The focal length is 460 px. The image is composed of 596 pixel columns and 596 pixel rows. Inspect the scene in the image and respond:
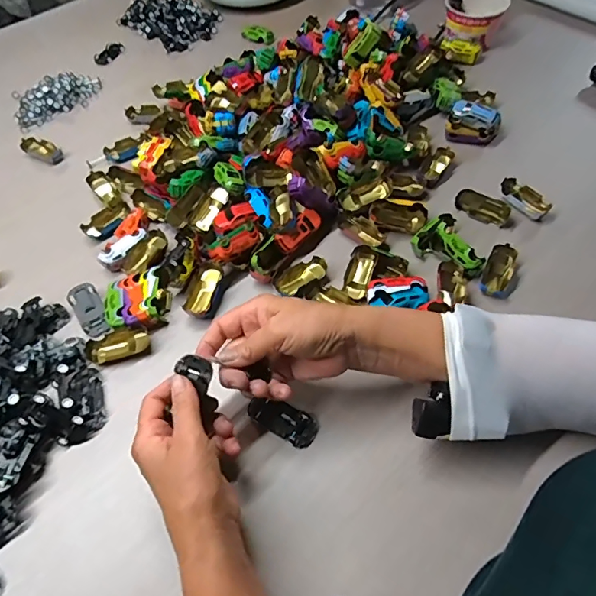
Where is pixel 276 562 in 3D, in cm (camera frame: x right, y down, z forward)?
(-1.7, 21.3, 36.6)

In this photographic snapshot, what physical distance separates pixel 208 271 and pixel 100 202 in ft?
0.707

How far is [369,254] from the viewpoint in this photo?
0.519 meters

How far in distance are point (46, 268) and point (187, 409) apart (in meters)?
0.333

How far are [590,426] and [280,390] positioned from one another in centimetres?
26.2

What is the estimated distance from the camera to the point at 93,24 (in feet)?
2.920

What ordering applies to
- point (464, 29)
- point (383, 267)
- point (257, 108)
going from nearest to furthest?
1. point (383, 267)
2. point (257, 108)
3. point (464, 29)

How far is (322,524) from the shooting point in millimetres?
385

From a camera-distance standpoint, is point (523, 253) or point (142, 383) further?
point (523, 253)

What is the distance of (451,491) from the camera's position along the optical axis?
39.0 cm

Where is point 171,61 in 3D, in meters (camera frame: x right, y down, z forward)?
(-0.228, -0.426, 0.820)

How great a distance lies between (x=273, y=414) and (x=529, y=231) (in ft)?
1.213

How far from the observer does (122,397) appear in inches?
18.05

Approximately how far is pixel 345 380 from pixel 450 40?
0.597m

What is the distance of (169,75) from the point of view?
79.4 centimetres

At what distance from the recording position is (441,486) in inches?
15.48

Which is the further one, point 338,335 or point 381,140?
point 381,140

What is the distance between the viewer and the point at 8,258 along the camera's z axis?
1.875 feet

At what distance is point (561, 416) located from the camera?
0.378 m

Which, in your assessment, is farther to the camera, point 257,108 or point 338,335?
point 257,108

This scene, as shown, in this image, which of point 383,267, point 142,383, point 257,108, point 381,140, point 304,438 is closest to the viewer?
point 304,438

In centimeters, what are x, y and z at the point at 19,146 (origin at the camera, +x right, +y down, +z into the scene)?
(-41.3, -22.5, 67.5)

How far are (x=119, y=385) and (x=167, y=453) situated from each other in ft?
0.535
